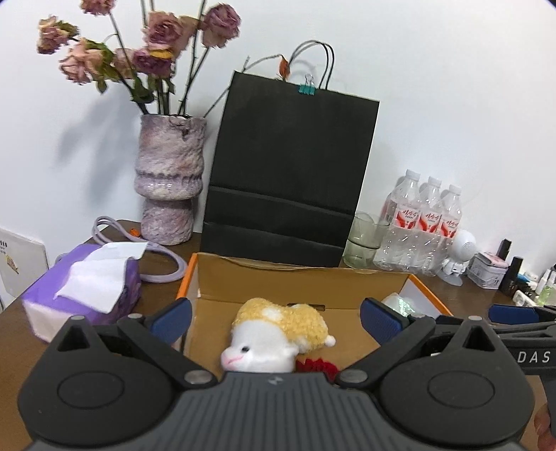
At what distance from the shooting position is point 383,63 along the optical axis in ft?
1.478

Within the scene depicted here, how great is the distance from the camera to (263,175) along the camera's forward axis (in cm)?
43.1

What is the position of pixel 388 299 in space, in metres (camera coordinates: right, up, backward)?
(0.154, -0.103, -0.338)

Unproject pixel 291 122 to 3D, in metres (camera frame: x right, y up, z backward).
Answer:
(0.022, 0.167, -0.409)

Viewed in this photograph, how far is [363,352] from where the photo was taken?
301mm

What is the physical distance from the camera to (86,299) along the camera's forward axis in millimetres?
194

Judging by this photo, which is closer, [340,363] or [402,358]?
[402,358]

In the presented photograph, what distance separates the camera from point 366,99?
1.242 feet

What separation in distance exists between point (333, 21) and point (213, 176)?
0.409 m

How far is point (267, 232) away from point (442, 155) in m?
0.439

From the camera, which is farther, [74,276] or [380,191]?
[380,191]

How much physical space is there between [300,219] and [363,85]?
311mm

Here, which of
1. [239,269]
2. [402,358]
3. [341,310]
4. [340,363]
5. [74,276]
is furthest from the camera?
[341,310]

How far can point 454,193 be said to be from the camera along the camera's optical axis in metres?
0.512

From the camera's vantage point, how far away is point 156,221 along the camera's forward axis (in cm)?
45.3

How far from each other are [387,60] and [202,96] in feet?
1.291

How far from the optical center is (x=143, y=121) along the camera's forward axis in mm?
389

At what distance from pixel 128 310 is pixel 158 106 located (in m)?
0.312

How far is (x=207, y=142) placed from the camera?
495 millimetres

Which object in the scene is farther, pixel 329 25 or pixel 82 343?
pixel 329 25

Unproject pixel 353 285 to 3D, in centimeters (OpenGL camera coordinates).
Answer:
(11.1, -8.7, -37.1)

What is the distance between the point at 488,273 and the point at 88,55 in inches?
37.58

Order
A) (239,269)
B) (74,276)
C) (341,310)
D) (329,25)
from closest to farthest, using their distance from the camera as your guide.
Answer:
(74,276) → (239,269) → (341,310) → (329,25)
